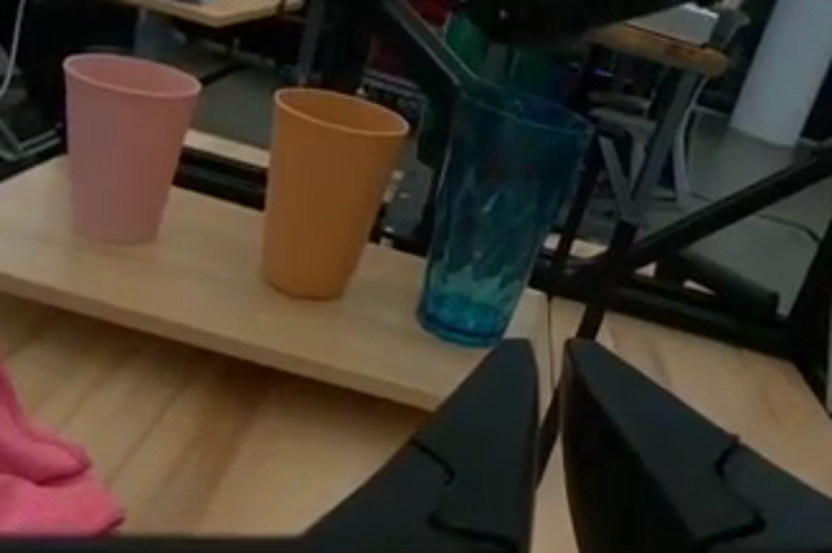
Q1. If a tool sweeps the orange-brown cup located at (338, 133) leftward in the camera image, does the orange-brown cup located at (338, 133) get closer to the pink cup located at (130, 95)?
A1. Yes

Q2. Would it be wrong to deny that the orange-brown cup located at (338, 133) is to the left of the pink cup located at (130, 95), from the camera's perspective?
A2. No

